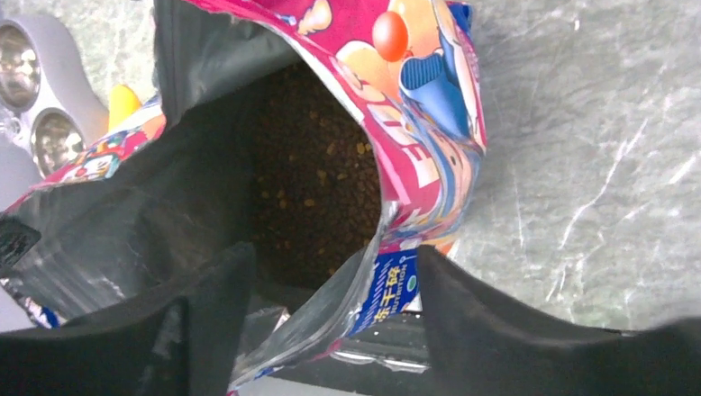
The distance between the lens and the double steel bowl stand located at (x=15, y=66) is 0.60 metres.
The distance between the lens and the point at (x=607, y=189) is 0.35 metres.
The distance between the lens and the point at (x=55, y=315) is 0.19 metres.
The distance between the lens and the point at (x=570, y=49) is 0.34 metres.
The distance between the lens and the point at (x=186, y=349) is 0.09 metres.
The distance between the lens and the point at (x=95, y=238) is 0.20 metres.
